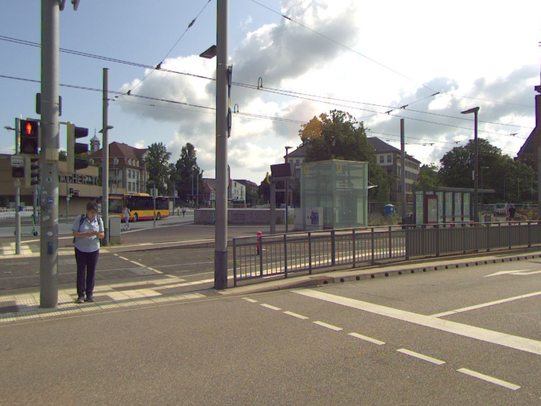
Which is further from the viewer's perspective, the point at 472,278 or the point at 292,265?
the point at 292,265

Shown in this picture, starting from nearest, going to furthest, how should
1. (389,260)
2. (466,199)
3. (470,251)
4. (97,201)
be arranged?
(389,260)
(470,251)
(466,199)
(97,201)

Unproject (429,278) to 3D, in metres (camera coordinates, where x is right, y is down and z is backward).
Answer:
(3.58, 1.64, -9.44)

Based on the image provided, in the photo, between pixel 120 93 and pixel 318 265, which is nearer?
pixel 120 93

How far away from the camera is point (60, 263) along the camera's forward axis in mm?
11315

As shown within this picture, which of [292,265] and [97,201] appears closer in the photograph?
[292,265]

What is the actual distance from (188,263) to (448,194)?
84.8 feet

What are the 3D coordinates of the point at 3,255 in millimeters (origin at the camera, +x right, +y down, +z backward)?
(-8722, 1662, -12720)

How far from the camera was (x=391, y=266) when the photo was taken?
1062 cm

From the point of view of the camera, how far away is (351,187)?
85.3 ft

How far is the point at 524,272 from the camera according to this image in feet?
33.7

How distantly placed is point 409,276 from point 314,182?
58.5ft

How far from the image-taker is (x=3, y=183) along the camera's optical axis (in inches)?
2106

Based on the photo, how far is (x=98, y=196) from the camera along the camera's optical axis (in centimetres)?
6528

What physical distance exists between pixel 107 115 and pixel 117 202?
1.55 m

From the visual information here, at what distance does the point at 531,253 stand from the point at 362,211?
12.6 m

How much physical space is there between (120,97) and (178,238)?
11853 millimetres

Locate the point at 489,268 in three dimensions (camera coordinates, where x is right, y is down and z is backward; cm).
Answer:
(578, 166, -1114)

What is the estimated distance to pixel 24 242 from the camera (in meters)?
15.6

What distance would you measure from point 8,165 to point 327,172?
48.1 metres

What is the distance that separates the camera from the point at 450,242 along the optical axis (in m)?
13.0

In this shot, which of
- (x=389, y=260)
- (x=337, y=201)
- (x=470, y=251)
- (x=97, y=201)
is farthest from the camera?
(x=97, y=201)

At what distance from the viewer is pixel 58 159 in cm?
1462
